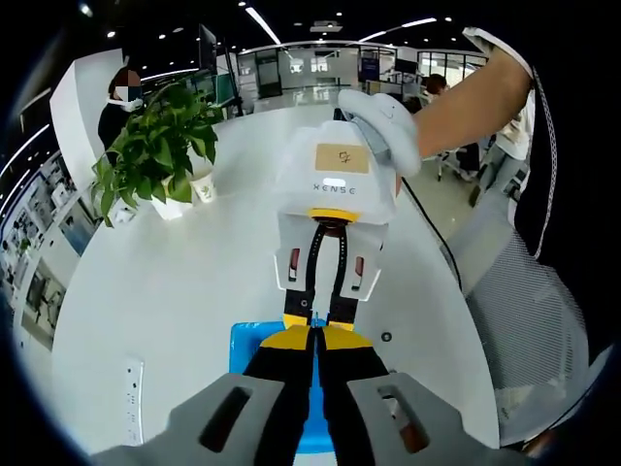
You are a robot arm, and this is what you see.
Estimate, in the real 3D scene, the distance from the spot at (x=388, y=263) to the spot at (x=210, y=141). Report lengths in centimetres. 50.0 centimetres.
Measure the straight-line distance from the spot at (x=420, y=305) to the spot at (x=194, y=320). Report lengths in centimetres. 37.0 centimetres.
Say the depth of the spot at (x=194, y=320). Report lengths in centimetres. 28.0 centimetres.
